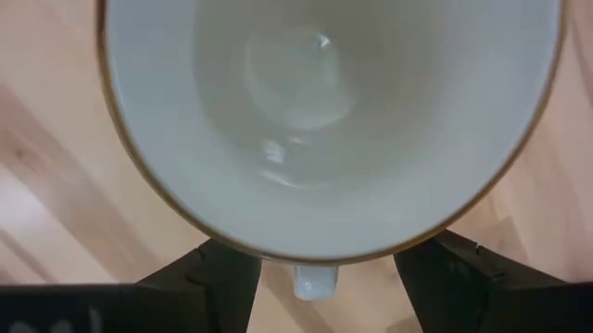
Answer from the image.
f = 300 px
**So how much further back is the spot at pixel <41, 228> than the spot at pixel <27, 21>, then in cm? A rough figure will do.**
4 centimeters

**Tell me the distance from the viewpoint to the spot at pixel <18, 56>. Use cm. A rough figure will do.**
17 centimeters

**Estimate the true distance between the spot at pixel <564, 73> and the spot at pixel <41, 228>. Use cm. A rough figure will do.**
35 centimeters

